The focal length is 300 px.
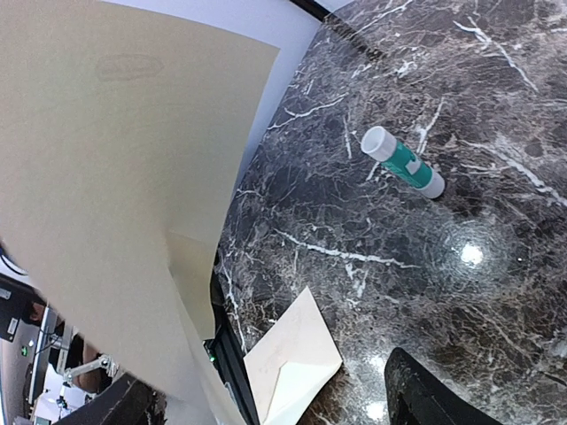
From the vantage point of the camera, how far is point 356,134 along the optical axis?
1.265ft

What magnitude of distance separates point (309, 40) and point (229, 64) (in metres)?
0.74

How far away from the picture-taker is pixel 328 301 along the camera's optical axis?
318 millimetres

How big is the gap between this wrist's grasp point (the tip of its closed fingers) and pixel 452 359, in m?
0.16

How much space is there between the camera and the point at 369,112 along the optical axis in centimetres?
37.4

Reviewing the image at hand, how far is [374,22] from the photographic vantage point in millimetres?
444

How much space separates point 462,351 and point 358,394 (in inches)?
4.10

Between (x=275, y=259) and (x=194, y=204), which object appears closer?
(x=194, y=204)

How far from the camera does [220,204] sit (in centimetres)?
14.9

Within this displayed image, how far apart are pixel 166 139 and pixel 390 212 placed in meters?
0.24

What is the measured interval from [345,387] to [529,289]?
0.598 feet

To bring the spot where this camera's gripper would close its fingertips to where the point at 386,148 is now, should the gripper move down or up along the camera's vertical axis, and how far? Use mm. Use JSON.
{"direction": "up", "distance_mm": 99}

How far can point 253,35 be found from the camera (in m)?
0.67

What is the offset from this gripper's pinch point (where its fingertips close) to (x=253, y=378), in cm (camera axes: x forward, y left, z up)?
(27.8, 2.9, -17.3)

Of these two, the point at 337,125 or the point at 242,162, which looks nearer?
the point at 337,125

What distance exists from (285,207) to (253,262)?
4.26 inches

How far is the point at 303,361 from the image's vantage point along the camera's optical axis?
30.9 cm

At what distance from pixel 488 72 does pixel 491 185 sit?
0.404ft

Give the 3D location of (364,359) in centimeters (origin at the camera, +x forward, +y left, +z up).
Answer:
(24.4, -8.1, -13.2)

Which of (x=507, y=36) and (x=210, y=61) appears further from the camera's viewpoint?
(x=507, y=36)

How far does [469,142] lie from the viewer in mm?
228

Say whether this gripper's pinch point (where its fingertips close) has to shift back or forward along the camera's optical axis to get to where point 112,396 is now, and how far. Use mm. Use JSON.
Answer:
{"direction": "back", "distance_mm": 32}

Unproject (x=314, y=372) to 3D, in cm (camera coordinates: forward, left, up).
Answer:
(28.6, -4.2, -16.6)

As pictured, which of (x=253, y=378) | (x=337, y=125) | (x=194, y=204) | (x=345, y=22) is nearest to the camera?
(x=194, y=204)

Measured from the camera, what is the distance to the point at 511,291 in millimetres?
158

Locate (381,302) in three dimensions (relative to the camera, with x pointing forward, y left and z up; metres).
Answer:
(0.257, -0.096, -0.081)

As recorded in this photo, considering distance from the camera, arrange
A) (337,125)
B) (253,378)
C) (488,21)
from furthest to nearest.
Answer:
(337,125) → (253,378) → (488,21)
